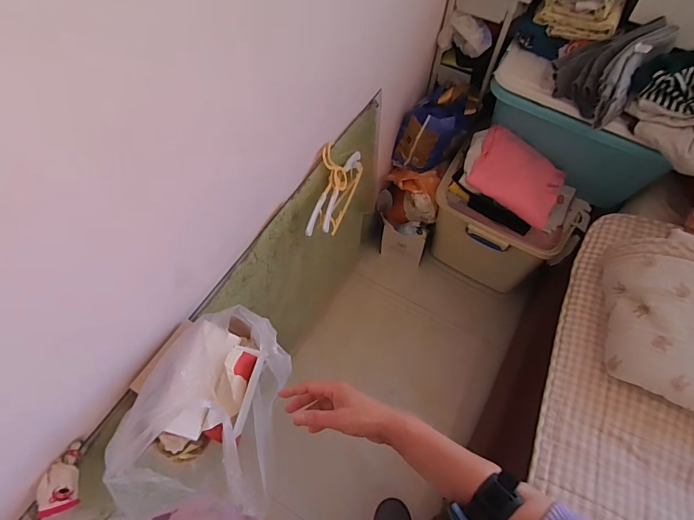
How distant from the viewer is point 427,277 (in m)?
1.622

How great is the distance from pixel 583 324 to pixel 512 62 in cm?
73.3

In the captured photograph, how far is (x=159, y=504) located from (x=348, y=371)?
37.50 inches

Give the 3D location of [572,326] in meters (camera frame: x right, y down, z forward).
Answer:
(0.579, 0.171, 0.995)

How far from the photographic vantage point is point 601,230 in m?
1.079

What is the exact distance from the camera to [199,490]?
63.9 centimetres

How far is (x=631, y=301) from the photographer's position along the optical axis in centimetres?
88.5

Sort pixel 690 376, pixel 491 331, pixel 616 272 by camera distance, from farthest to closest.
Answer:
pixel 491 331
pixel 616 272
pixel 690 376

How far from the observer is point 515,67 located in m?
1.079

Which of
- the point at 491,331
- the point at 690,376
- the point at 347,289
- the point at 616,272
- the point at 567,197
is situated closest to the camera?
the point at 690,376

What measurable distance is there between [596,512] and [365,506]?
740mm

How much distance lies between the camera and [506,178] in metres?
1.121

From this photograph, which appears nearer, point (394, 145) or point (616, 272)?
point (616, 272)

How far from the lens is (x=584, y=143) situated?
42.57 inches

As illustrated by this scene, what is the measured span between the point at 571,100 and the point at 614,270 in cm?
44.1

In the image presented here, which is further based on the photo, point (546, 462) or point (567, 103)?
point (567, 103)

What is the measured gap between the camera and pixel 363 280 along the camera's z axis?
5.363ft

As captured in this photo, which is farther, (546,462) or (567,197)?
(567,197)

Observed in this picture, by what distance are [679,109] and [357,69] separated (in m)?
0.845

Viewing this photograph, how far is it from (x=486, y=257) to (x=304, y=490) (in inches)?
41.21

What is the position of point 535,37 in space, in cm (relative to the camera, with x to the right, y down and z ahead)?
(51.7, -60.7, 106.5)

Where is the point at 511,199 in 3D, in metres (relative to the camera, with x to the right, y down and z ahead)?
(0.469, -0.172, 1.111)

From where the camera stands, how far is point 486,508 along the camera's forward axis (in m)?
0.396
